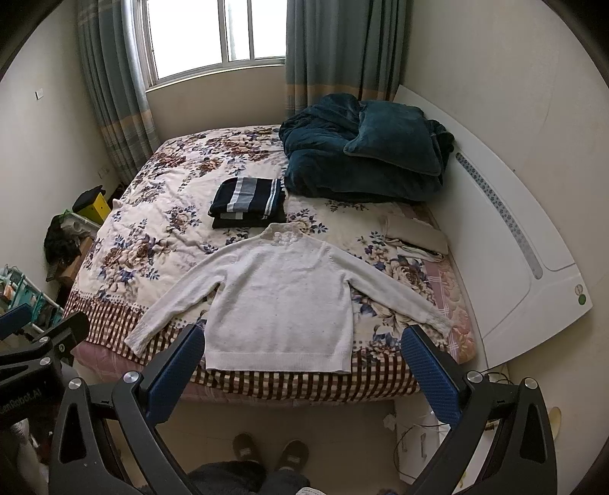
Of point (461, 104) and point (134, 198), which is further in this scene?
point (134, 198)

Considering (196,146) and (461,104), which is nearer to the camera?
(461,104)

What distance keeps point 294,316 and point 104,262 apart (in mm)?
701

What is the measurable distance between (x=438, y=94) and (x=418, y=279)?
0.802 metres

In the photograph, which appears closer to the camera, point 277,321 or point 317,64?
point 277,321

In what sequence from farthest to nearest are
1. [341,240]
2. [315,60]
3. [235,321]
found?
[315,60] > [341,240] > [235,321]

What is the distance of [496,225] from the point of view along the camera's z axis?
50.8 cm

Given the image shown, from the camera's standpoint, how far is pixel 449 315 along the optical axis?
1.888 feet

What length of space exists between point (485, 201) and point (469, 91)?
0.420 metres

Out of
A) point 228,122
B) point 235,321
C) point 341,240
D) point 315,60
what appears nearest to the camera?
point 235,321

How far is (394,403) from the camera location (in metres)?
0.763

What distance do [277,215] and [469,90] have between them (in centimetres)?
83.8

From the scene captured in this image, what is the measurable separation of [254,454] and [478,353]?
0.761 m

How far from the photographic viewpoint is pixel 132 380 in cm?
6.6

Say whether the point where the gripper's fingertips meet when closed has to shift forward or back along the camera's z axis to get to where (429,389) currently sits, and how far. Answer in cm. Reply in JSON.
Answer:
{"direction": "back", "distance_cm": 3.8}

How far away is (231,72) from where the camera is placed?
106.2 cm

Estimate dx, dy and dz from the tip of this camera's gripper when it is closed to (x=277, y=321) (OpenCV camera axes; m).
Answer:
(-0.061, 0.110, 0.401)

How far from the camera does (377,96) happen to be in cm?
110.7

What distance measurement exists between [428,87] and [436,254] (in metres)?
0.792

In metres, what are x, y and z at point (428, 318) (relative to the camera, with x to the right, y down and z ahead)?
(0.327, 0.162, 0.550)

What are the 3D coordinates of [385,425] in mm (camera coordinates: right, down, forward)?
(313, 646, 708)

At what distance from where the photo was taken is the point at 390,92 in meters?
1.070

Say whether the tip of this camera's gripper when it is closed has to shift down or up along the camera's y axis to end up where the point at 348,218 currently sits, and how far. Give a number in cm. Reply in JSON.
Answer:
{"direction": "up", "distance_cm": 16.2}

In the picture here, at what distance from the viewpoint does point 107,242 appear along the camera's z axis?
68.2cm

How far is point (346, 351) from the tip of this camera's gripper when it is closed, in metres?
0.411

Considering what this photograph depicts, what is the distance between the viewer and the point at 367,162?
0.704m

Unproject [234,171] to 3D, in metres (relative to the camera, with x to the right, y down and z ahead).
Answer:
(-0.290, -0.358, 0.918)
